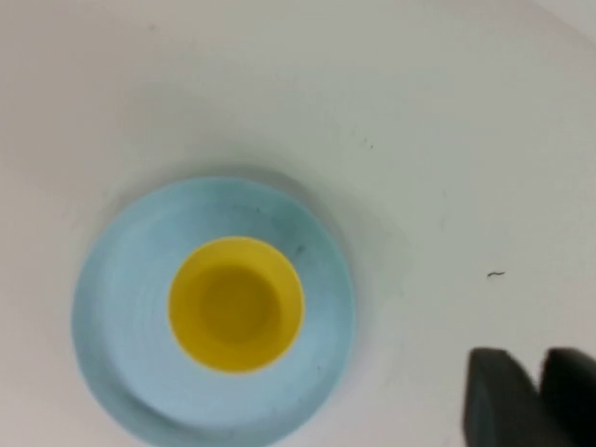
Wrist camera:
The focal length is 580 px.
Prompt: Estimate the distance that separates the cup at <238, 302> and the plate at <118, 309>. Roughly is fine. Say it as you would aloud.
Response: Three inches.

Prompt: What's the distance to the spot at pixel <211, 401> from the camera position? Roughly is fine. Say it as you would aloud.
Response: Sixteen inches.

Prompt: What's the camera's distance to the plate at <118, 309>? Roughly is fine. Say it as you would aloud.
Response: Sixteen inches.

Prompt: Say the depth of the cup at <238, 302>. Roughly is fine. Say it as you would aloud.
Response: Sixteen inches.

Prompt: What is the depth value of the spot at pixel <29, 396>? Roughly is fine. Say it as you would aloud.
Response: Sixteen inches.

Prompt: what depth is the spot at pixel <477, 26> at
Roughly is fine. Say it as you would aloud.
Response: Eighteen inches.

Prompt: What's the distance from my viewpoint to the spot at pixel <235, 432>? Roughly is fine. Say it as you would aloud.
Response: Sixteen inches.

